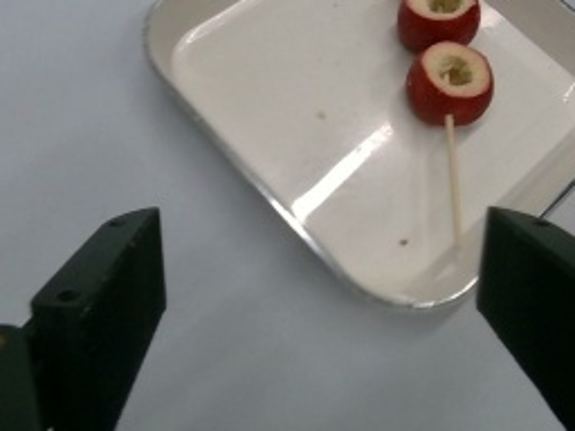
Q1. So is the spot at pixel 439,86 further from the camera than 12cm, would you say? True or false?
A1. true

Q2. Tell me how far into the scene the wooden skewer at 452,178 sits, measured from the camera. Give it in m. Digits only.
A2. 0.181

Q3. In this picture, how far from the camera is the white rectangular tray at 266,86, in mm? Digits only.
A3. 187

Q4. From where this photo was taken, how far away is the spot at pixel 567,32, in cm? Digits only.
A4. 20.3

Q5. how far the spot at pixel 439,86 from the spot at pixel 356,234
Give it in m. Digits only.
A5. 0.060

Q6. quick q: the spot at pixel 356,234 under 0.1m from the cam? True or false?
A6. false

